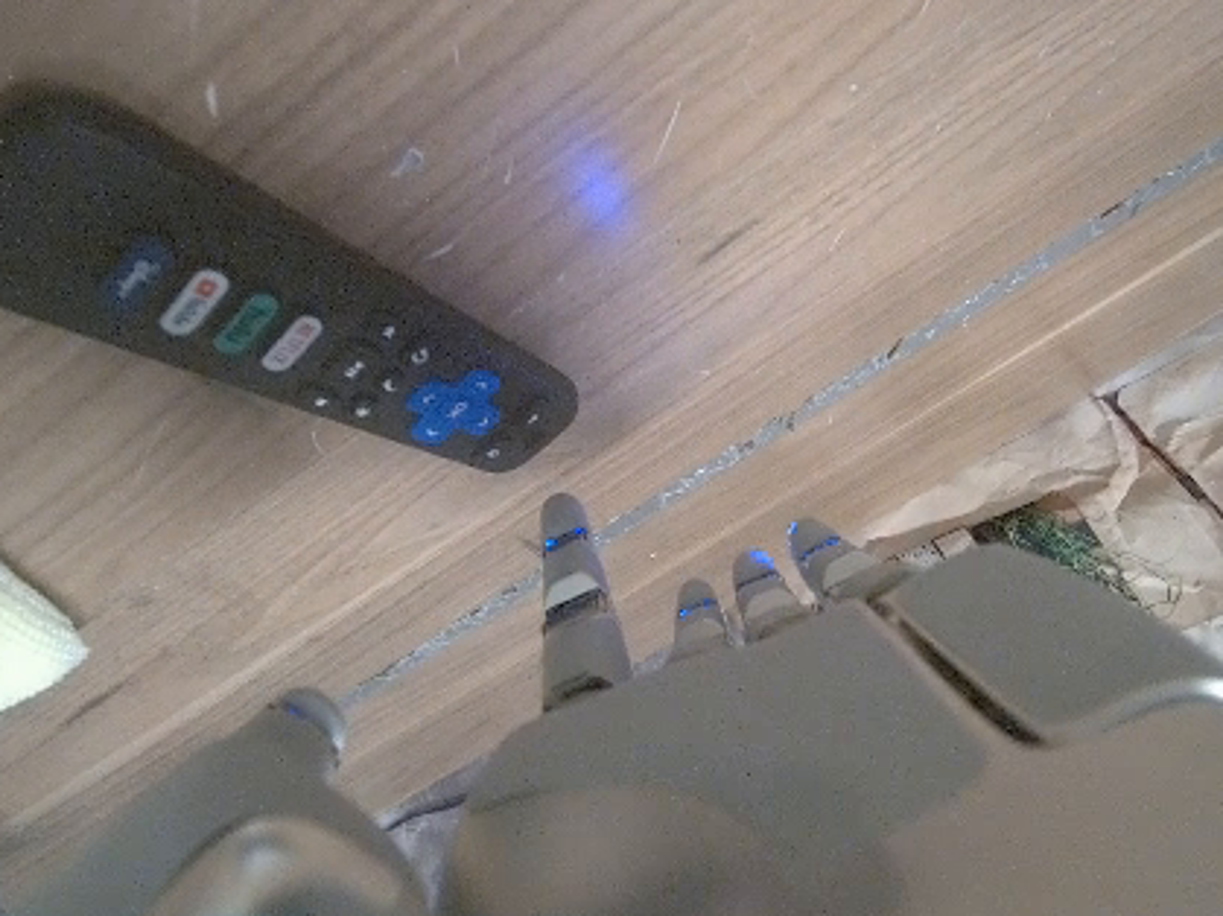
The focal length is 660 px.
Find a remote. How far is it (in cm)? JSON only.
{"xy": [106, 231], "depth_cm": 11.4}
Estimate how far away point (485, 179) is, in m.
0.15
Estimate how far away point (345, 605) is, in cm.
27.9
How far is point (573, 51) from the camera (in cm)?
13.8
